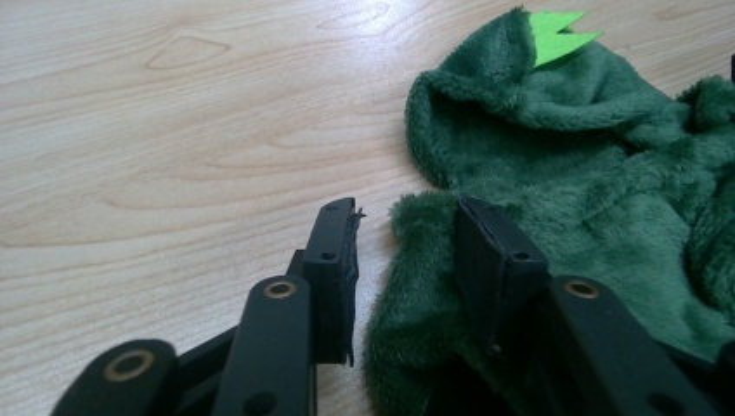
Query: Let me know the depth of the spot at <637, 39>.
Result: about 7.2 inches
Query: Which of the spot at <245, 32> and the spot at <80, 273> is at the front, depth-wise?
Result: the spot at <80, 273>
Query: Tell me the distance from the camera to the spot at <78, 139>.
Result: about 4.8 inches
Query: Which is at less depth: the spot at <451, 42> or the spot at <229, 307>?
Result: the spot at <229, 307>
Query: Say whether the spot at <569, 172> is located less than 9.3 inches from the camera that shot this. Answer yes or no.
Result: yes
